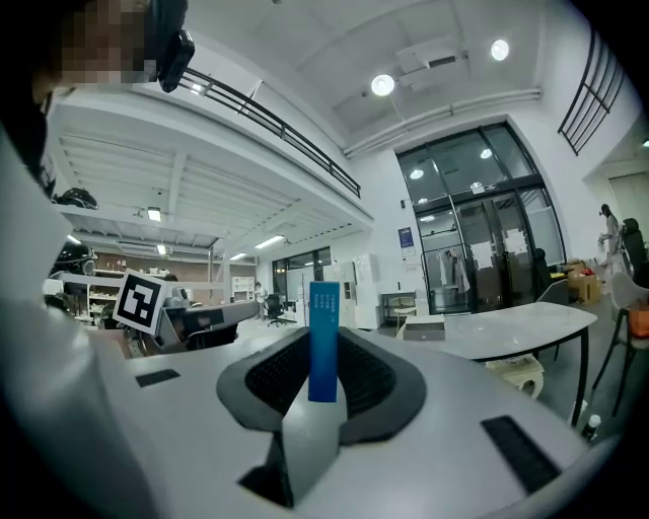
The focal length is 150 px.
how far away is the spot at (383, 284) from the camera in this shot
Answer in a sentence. The spot at (383, 284) is at a depth of 337 centimetres.
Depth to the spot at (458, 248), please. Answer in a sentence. Looking through the camera, the spot at (458, 248) is about 262 centimetres away.
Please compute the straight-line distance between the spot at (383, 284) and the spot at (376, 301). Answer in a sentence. The vector from the spot at (383, 284) to the spot at (376, 301) has a length of 56 centimetres.
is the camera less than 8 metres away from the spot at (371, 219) yes
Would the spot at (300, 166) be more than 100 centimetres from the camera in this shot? yes
